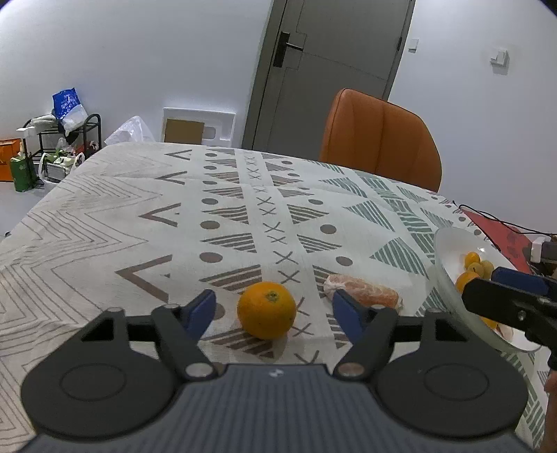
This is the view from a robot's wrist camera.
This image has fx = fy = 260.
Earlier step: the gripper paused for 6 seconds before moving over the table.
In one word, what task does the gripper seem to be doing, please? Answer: Grasping
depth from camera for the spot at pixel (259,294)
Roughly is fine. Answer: Its depth is about 158mm.
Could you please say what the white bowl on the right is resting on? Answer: The striped tabletop.
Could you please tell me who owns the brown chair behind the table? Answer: Sorry, the photo can't show that.
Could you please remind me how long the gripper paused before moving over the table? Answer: The gripper paused for 6 seconds.
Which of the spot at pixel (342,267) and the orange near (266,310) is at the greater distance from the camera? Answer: The spot at pixel (342,267) is further.
